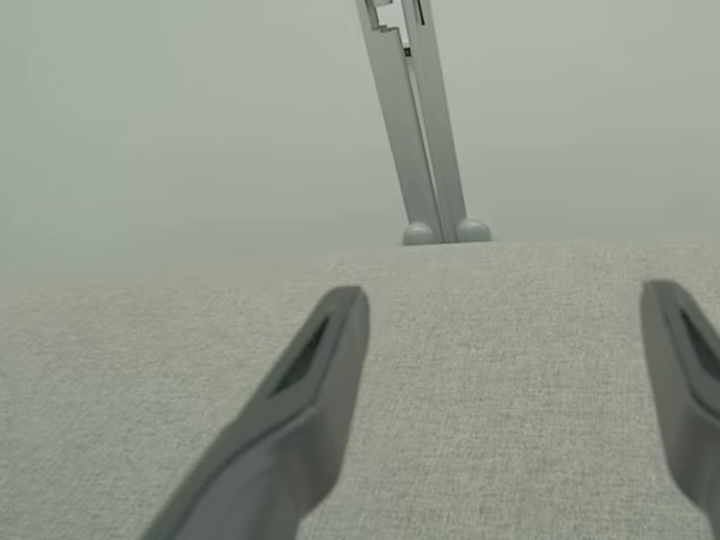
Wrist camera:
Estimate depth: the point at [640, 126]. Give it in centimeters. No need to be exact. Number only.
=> 68
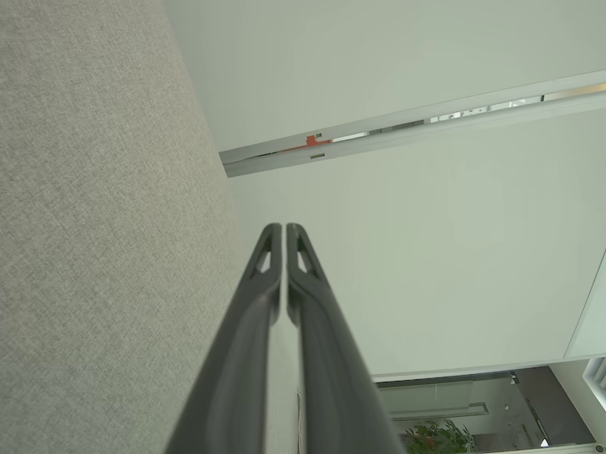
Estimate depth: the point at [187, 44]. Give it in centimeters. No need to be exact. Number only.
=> 62
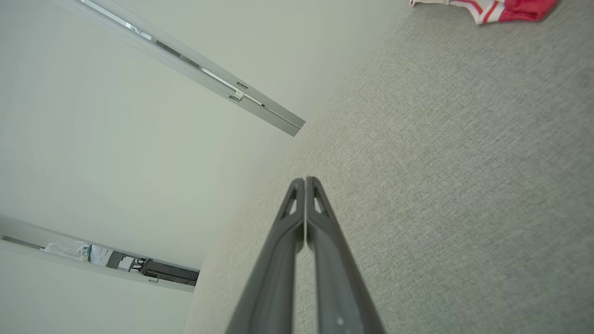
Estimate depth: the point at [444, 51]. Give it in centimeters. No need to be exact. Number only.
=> 21
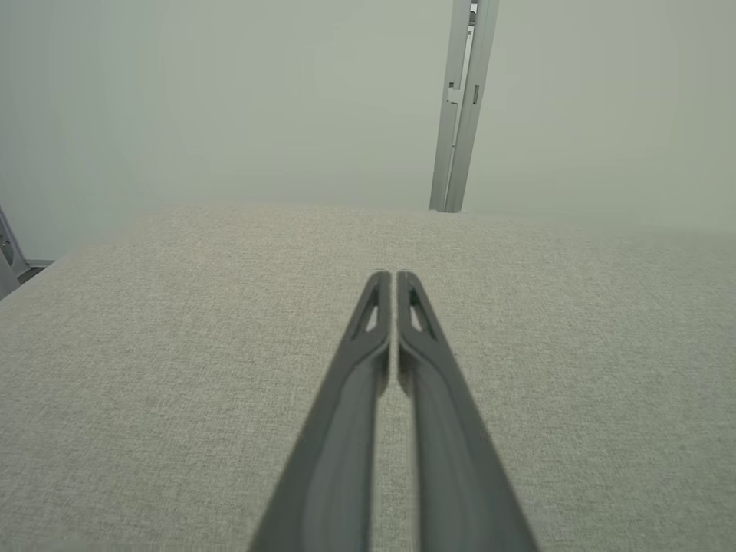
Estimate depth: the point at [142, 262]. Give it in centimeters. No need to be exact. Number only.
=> 37
